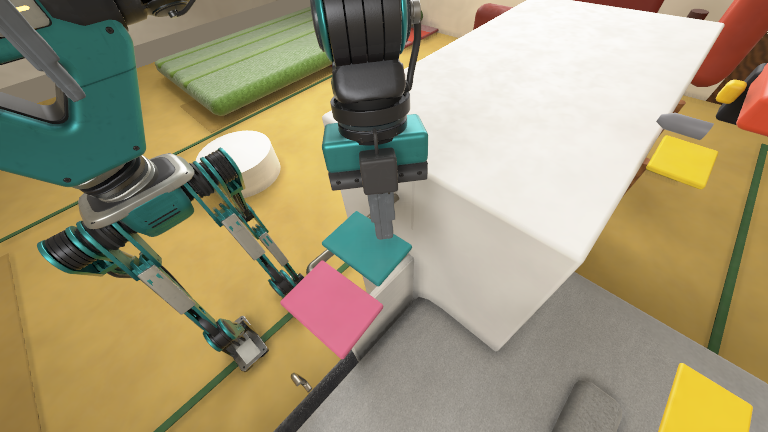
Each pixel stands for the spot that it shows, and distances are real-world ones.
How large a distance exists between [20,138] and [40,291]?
1.622 m

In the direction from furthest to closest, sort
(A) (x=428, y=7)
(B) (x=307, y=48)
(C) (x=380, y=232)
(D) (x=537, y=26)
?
(A) (x=428, y=7) > (B) (x=307, y=48) > (D) (x=537, y=26) > (C) (x=380, y=232)

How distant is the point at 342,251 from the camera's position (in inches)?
14.38

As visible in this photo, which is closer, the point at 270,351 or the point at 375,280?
the point at 375,280

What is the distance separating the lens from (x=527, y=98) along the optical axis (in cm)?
58.0

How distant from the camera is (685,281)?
1.237m

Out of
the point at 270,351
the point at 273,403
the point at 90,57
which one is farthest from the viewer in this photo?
the point at 270,351

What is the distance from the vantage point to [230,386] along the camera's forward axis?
42.85 inches

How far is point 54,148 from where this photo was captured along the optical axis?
1.404 feet

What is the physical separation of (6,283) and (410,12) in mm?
2329

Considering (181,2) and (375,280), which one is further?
(181,2)

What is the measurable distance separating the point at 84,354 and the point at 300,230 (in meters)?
1.011

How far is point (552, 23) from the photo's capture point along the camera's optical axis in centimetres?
81.9

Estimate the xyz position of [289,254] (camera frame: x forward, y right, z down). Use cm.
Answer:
(144.8, -48.0, 19.6)

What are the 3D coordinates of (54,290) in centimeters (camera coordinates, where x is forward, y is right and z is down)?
(140.0, -161.9, 36.6)

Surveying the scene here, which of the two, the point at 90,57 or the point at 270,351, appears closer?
the point at 90,57

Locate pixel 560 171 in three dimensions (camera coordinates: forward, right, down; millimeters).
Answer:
(444, 275, -69)

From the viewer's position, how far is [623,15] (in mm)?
824

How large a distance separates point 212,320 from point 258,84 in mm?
2092

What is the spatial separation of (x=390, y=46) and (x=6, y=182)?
3.140 meters

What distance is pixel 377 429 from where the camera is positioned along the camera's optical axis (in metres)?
0.601

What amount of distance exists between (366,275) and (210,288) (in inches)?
52.03

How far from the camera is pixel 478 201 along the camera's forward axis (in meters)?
0.417
